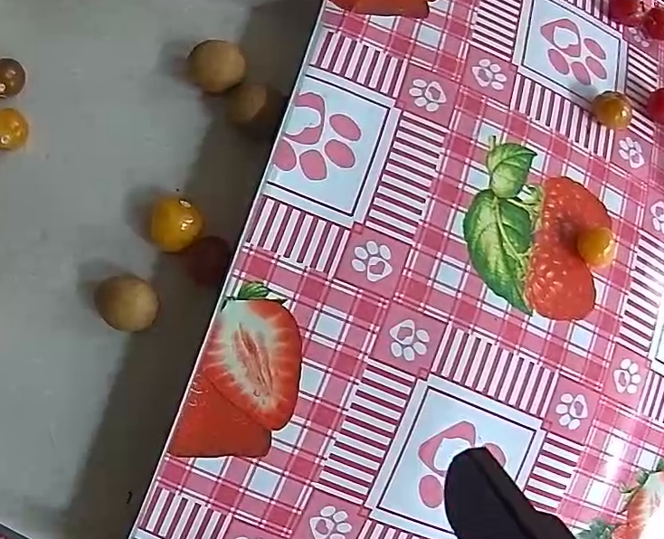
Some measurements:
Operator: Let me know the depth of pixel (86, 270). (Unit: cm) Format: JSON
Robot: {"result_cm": 24.5}
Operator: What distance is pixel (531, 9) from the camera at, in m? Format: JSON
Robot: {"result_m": 0.301}
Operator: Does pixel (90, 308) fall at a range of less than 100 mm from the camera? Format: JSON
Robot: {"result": false}
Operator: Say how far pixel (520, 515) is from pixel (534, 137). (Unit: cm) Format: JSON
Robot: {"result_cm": 24.1}
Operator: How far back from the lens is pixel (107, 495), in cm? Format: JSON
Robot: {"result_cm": 23.2}
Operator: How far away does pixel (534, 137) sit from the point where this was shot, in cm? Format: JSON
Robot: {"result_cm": 28.6}
